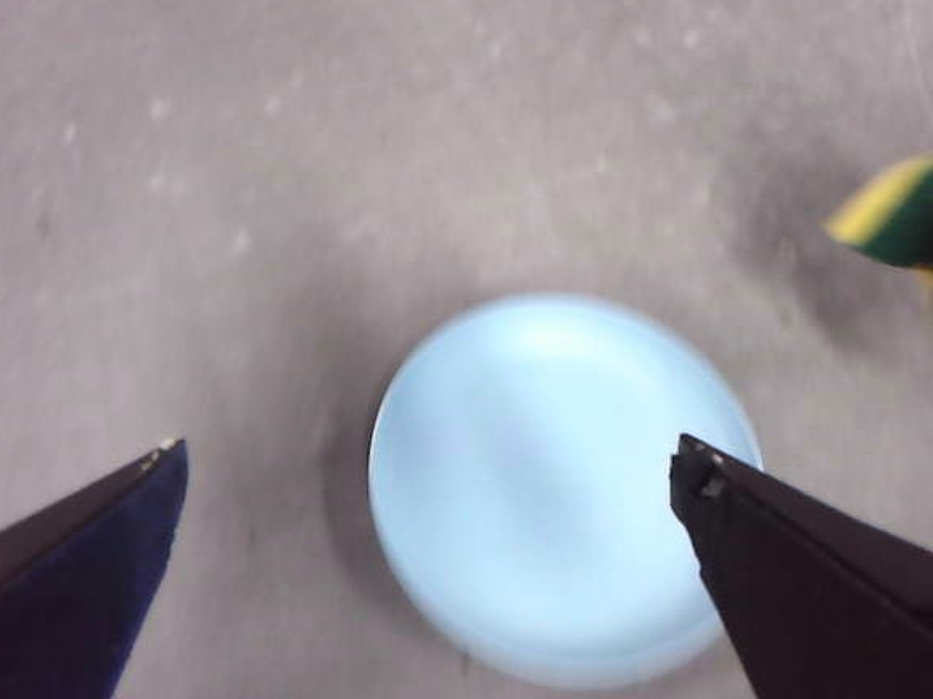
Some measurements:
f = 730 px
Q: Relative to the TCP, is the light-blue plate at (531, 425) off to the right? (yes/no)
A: Yes.
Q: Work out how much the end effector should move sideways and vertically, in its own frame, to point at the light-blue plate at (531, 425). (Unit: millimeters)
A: 57 mm to the right / 130 mm down.
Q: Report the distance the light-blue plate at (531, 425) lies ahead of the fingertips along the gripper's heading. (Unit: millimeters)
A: Approx. 248 mm.
